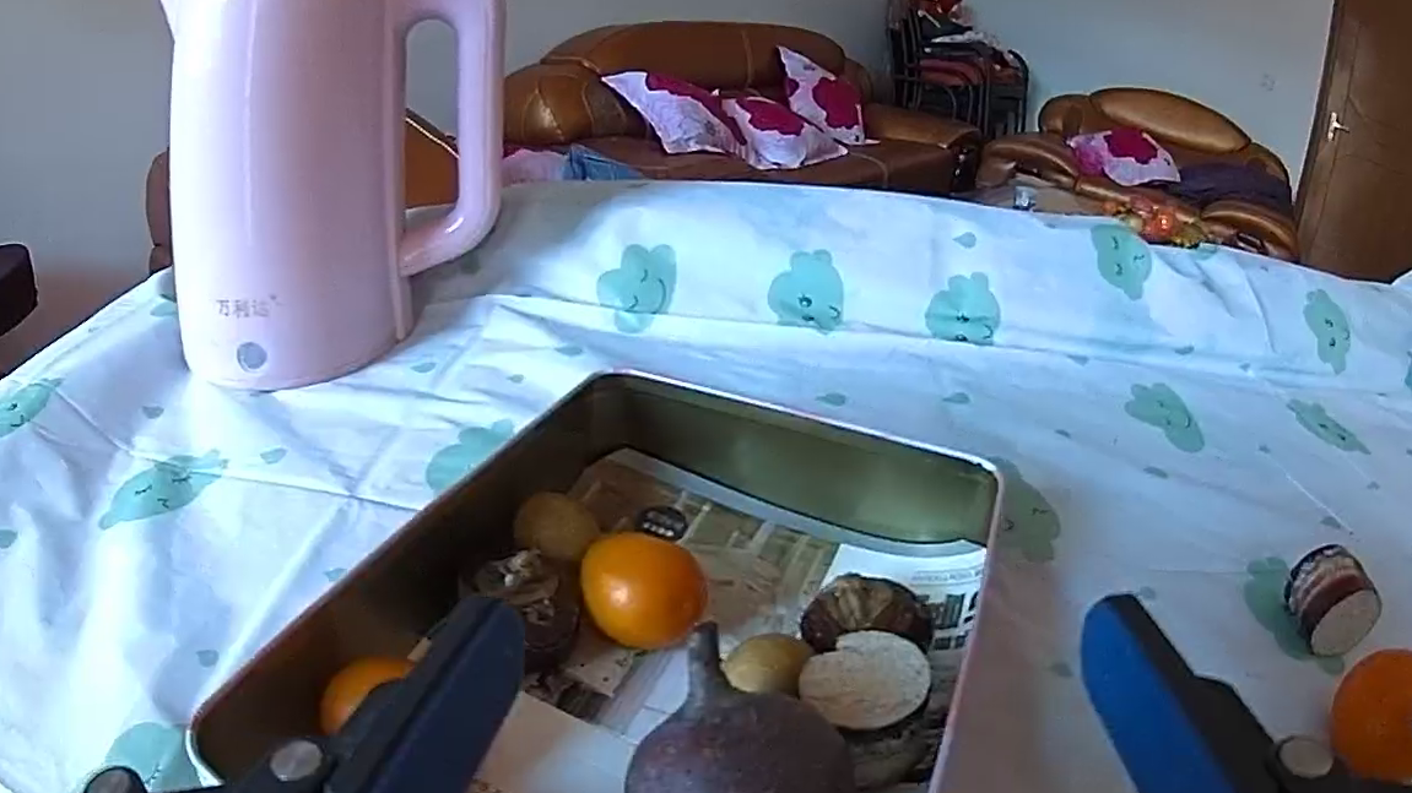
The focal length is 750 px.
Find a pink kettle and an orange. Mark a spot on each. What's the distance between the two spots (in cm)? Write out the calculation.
Pink kettle: at (298, 259), depth ≈ 29.8 cm
Orange: at (645, 596), depth ≈ 20.3 cm
Difference in the image plane ≈ 23.2 cm
Depth difference = 29.8 - 20.3 = 9.5 cm
Total distance = sqrt(difference in the image plane^2 + depth difference^2) = sqrt(23.2^2 + 9.5^2) = 25.1 cm
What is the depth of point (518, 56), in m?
2.320
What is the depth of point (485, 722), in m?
0.087
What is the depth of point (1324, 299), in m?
0.458
